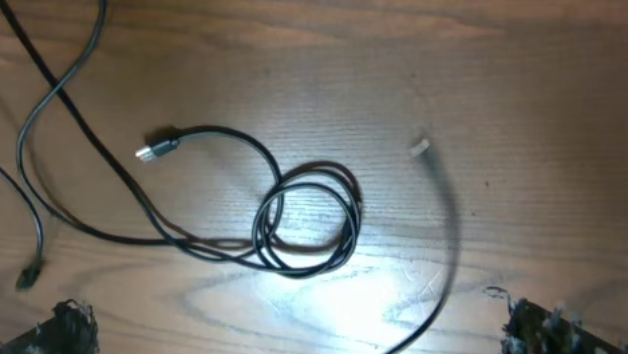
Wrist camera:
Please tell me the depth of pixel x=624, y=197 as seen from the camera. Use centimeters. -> Maybe 31.9 cm.
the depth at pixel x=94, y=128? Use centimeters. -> 35.0 cm from the camera.
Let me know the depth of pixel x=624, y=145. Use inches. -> Looks like 12.1 in.
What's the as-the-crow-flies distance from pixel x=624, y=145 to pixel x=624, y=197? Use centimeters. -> Looks like 3.9 cm.
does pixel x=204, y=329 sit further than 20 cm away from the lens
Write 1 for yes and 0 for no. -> 1
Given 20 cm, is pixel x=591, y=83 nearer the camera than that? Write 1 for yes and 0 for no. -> 0
